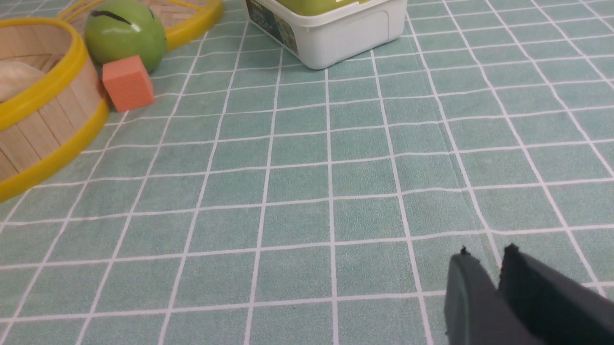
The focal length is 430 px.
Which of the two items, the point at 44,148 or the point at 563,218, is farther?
the point at 44,148

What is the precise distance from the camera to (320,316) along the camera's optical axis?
24.4 centimetres

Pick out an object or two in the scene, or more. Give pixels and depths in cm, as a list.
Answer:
- steamer (42,129): 34.8 cm

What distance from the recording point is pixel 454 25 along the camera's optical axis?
489 millimetres

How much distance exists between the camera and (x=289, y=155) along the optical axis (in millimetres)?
352

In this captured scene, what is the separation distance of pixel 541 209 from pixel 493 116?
10.6 cm

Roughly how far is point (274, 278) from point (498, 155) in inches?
7.45

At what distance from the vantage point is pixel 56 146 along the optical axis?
0.363 meters

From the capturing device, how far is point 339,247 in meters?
0.278

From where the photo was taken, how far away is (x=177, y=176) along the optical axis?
0.347 metres

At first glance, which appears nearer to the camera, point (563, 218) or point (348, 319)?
point (348, 319)

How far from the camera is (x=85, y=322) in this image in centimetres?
25.8

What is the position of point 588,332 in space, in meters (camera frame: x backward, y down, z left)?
(-0.080, 0.028, -0.050)

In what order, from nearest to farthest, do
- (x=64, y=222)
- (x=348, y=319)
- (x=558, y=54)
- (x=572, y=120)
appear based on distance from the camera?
1. (x=348, y=319)
2. (x=64, y=222)
3. (x=572, y=120)
4. (x=558, y=54)

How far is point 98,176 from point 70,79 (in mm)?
86

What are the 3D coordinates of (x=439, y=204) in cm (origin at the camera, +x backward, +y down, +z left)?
(-29.6, 1.7, -8.4)

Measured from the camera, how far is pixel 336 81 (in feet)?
1.404

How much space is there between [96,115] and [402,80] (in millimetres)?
287
